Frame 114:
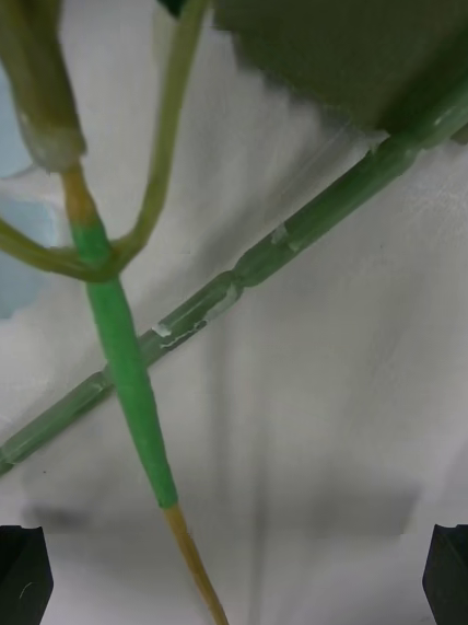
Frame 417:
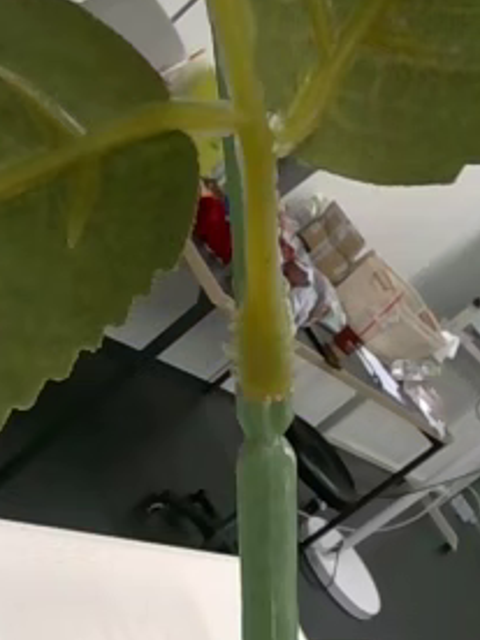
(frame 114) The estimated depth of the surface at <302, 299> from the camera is 8.7 cm.
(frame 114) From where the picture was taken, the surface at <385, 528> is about 11.3 cm away.
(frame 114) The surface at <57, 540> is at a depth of 11.6 cm.
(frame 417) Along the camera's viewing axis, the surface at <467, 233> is 374.9 cm out.
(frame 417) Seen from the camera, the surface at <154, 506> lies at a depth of 264.0 cm.
